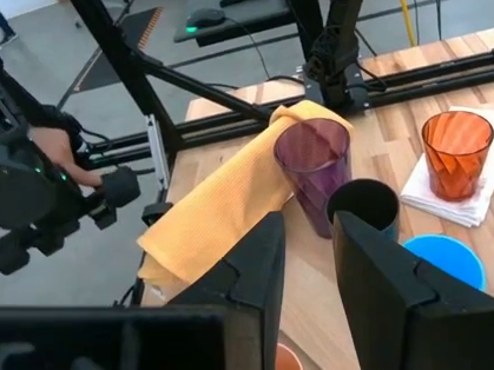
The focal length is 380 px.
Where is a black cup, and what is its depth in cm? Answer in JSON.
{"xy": [366, 197], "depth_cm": 43.3}
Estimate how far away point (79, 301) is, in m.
1.778
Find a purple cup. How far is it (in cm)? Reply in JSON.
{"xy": [310, 150], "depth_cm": 52.4}
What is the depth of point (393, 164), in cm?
66.6
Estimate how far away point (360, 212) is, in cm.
44.7
